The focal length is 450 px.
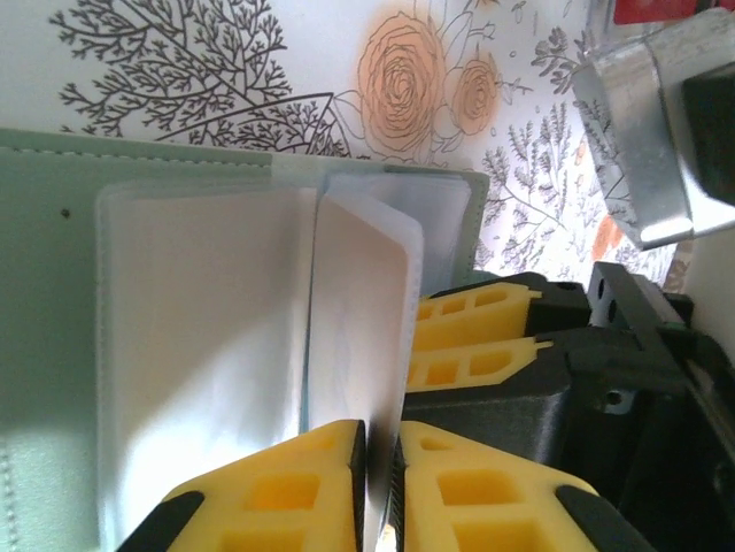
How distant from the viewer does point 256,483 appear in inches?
2.70

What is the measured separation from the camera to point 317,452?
76mm

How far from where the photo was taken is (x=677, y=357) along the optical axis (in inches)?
4.09

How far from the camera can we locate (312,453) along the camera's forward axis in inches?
2.95

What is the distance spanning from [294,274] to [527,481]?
0.251ft

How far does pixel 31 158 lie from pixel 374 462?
0.275ft

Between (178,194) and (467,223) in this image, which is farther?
(467,223)

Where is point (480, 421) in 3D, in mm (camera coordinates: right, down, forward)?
(23, 30, 93)

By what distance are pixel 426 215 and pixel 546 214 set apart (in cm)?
11.8

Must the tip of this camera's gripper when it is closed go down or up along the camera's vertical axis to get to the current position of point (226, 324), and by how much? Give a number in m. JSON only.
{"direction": "up", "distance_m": 0.023}

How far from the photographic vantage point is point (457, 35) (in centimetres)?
14.7

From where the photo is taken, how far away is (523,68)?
183mm

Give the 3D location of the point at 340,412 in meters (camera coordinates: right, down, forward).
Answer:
(-0.008, 0.033, 0.108)

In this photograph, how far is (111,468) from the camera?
0.10 metres

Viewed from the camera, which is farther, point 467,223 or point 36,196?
point 467,223

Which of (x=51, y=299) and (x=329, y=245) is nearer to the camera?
(x=51, y=299)

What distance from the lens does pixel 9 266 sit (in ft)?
0.26

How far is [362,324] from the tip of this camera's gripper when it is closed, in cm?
2.4

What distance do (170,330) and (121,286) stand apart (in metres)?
0.01

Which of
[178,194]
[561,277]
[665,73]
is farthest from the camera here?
[561,277]

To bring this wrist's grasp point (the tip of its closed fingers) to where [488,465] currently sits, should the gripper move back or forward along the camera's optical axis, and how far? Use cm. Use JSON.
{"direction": "back", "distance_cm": 2.4}

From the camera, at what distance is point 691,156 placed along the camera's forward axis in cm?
8.1

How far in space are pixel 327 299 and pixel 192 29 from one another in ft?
0.21

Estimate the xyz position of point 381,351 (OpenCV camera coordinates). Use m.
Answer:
(0.002, 0.015, 0.089)

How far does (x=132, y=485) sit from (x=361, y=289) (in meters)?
0.07

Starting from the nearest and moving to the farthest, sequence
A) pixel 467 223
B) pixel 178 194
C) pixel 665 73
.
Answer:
1. pixel 665 73
2. pixel 178 194
3. pixel 467 223

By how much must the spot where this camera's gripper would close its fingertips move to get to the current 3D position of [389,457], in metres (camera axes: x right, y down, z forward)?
(0.002, 0.000, -0.009)
